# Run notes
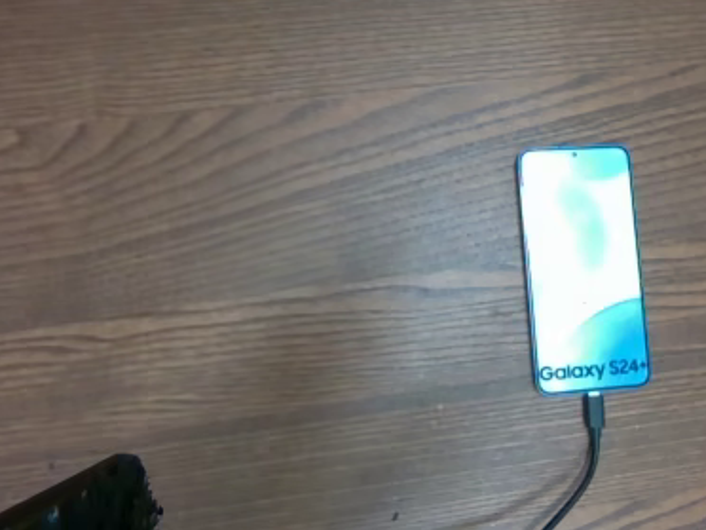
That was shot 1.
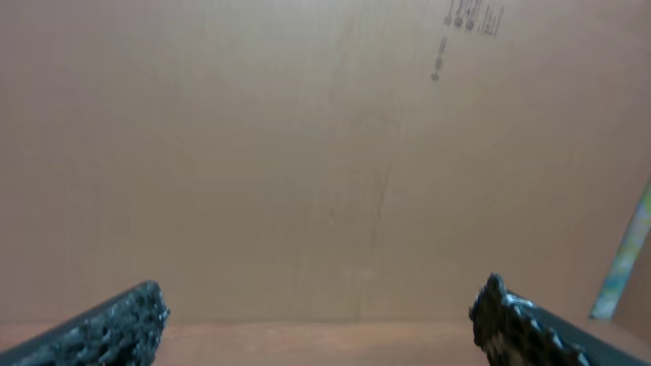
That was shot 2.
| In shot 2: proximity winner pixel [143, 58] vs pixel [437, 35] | pixel [143, 58] |
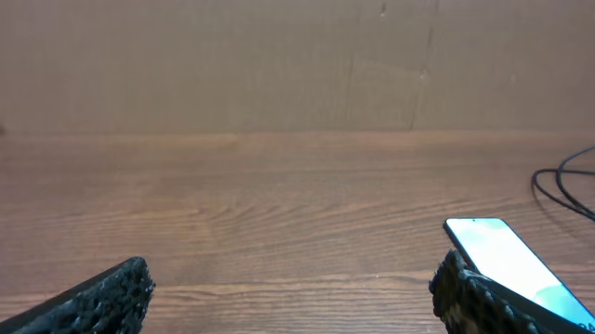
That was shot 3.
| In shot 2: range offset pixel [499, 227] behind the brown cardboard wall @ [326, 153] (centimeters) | 13 |
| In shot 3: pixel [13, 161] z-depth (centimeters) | 49 |
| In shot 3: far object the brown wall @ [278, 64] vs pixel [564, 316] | brown wall @ [278, 64] |
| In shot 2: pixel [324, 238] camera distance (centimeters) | 65 |
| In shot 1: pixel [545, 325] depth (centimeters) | 38 |
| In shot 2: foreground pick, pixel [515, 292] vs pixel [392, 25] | pixel [392, 25] |
